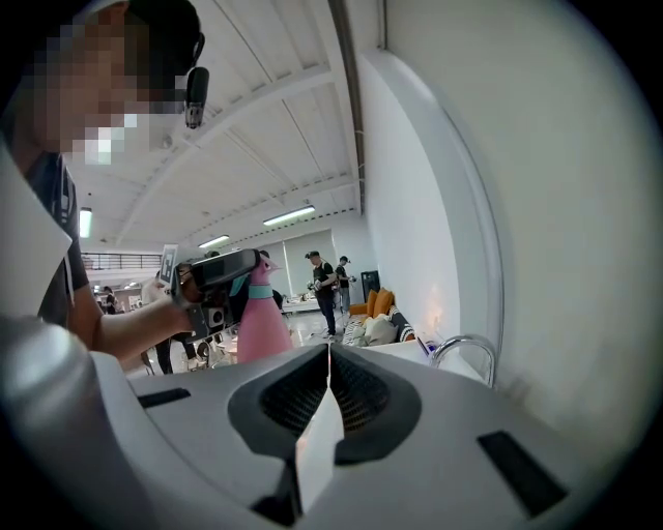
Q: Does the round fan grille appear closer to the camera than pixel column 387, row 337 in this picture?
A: I'd need a view that shows the round fan grille, and this one doesn't.
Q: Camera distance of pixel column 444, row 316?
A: 55 cm
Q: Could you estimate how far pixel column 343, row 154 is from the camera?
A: 197 cm
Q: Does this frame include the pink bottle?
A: Yes
